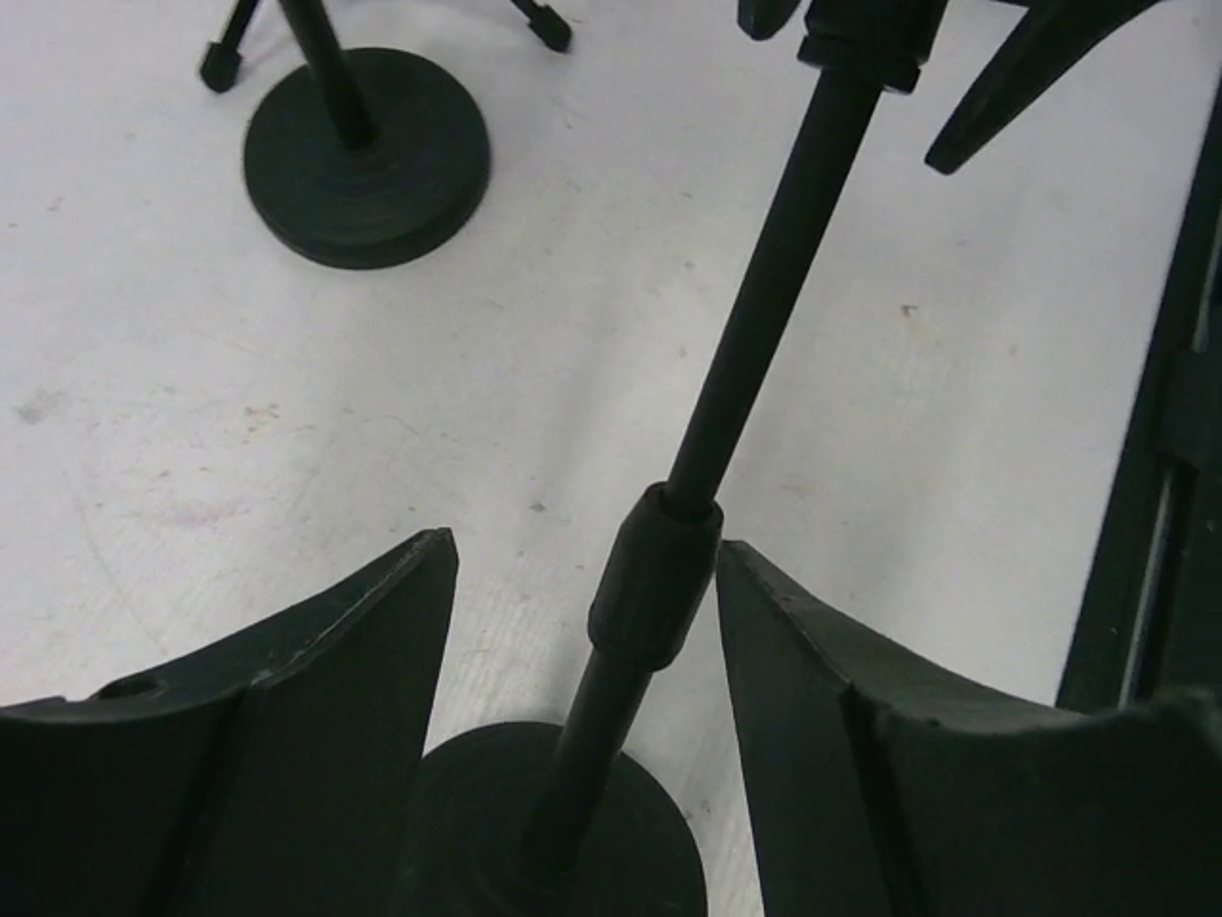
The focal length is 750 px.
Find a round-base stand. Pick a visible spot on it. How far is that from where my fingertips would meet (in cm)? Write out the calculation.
Where the fingertips would meet: at (581, 553), depth ~ 14.9 cm
Round-base stand: at (379, 205), depth ~ 33.6 cm
Forward = object depth - fingertip depth = 33.6 - 14.9 = 18.7 cm
Right of the fingertips ~ -9.7 cm
Down from the fingertips ~ -13.5 cm
Distance = sqrt(forward**2 + right**2 + down**2) = sqrt(18.7**2 + (-9.7)**2 + (-13.5)**2) = 25.0 cm
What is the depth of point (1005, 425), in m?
0.328
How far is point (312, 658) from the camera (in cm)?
8.5
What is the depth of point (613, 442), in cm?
32.3
